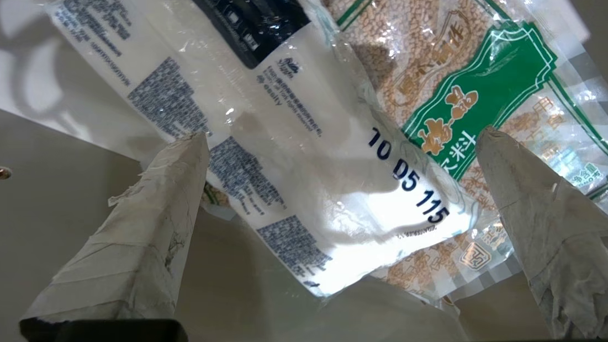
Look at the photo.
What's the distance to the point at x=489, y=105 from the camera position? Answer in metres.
0.220 m

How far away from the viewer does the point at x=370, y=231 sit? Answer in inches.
6.5 in

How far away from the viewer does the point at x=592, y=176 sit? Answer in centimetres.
26.2 cm

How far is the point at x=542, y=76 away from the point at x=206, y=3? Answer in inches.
8.0 in

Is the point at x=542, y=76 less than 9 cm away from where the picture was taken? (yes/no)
No

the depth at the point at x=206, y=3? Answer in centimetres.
12.7 cm

